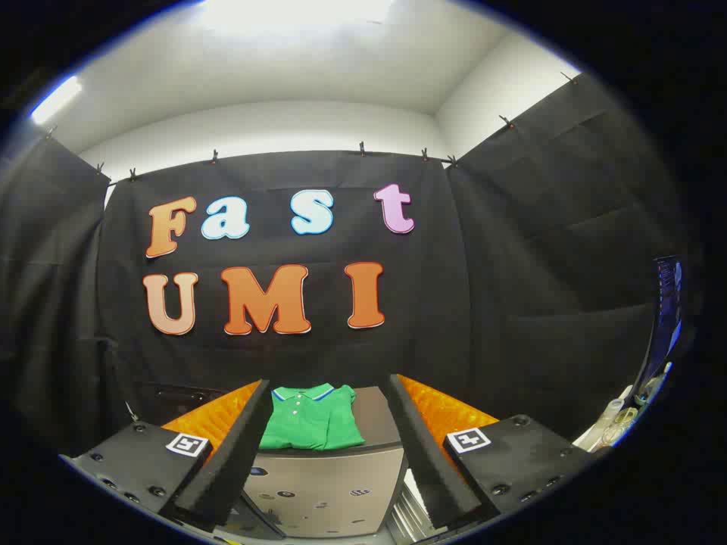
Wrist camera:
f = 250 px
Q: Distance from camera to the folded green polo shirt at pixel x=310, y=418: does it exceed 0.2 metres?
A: Yes.
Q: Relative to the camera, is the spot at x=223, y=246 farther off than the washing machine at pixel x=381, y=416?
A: Yes.
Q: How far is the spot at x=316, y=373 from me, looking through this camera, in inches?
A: 40.7 inches.
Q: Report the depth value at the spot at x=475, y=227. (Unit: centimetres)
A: 134.6 centimetres.
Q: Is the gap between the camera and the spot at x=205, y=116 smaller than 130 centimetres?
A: No.
